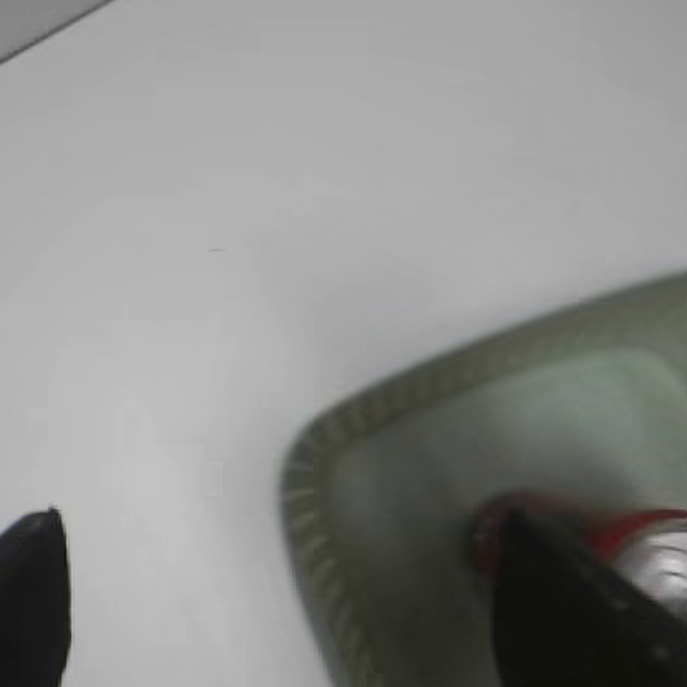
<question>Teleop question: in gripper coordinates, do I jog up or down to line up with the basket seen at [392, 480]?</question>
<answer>down</answer>
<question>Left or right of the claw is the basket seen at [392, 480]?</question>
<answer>right</answer>
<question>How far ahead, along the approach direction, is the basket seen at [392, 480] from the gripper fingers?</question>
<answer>21.6 centimetres</answer>
